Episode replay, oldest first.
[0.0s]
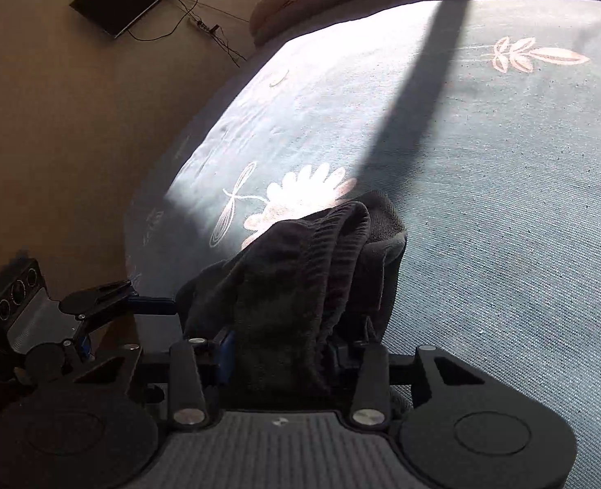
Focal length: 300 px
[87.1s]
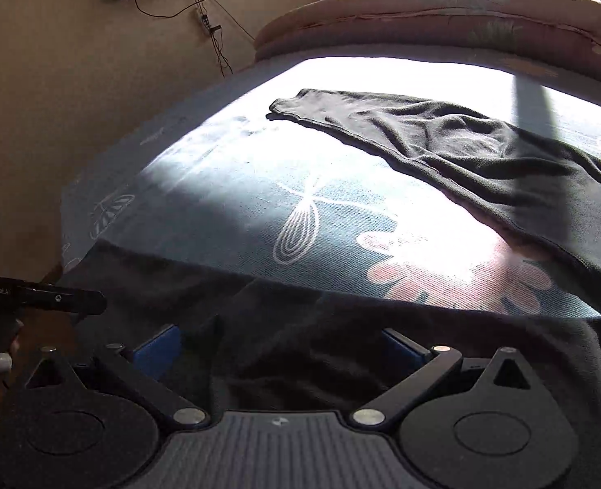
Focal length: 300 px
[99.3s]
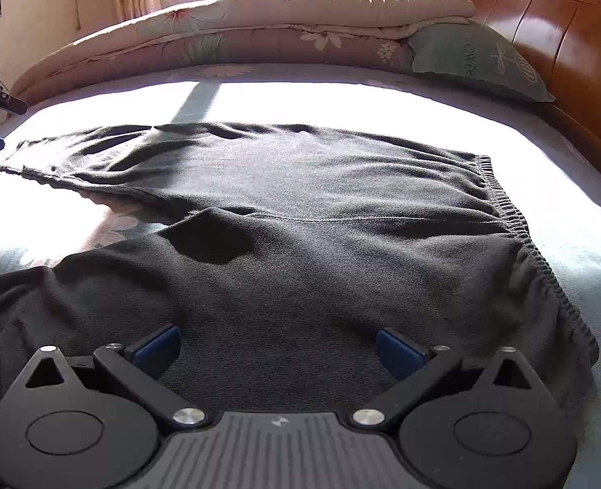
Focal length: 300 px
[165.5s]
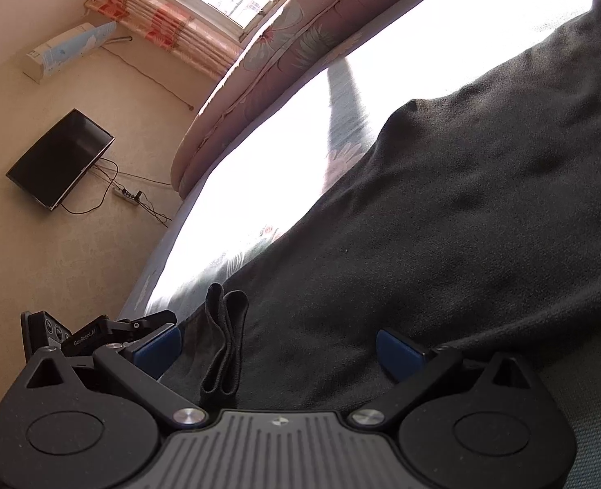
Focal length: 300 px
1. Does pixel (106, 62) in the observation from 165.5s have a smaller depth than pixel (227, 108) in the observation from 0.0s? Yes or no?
no
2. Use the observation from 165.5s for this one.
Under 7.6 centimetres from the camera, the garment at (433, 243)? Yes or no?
no
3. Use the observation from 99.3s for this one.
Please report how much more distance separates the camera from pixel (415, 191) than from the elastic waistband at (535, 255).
6.2 centimetres
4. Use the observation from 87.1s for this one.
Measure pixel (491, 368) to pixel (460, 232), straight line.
15.8 centimetres
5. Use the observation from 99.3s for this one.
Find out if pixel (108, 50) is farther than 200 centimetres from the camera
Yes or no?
no
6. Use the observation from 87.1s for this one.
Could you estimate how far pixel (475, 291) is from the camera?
16.9 centimetres
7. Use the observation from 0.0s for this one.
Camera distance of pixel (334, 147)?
33.3 centimetres
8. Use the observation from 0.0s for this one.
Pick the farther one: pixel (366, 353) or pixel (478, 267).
pixel (478, 267)
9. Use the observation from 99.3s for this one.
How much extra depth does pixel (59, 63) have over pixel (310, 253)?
54.7 centimetres
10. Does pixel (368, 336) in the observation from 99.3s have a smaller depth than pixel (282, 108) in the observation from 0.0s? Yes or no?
yes
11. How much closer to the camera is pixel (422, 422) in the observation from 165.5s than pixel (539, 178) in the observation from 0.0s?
10.8 centimetres
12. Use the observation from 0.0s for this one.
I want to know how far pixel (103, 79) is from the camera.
128.7 centimetres
